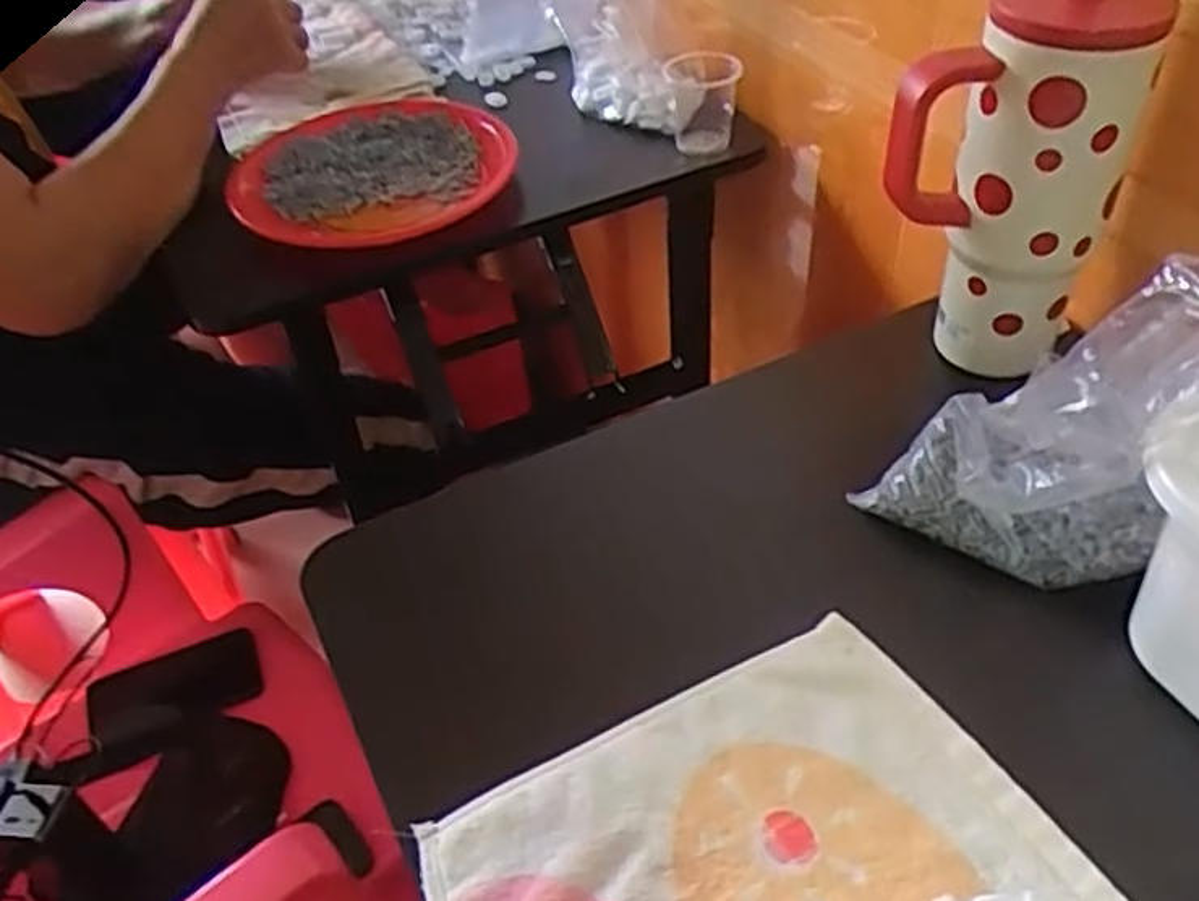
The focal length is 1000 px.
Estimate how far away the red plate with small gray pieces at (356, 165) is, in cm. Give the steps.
Opposite edges: (227, 207), (517, 143)
True size ≈ 24.8 cm
Apparent size = sqrt((517 - 227)^2 + (207 - 143)^2) = 297 px
Distance from the camera = focal length * true size / apparent size = 1000 * 24.8 / 297 = 83.5 cm
